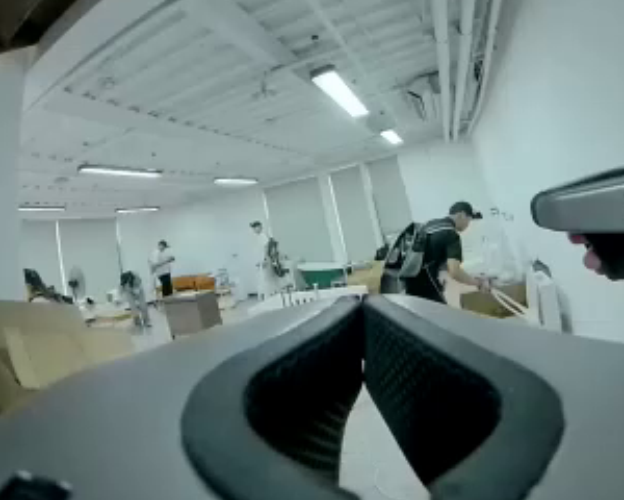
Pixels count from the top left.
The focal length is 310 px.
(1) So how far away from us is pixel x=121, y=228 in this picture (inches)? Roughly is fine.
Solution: 228 inches
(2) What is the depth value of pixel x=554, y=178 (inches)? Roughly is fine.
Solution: 67 inches
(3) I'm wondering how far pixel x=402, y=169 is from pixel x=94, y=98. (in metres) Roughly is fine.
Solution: 4.38 metres
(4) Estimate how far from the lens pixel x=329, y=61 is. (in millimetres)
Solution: 2205 millimetres
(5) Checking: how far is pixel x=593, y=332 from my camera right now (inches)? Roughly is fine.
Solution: 66 inches
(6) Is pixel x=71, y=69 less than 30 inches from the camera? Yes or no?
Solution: no
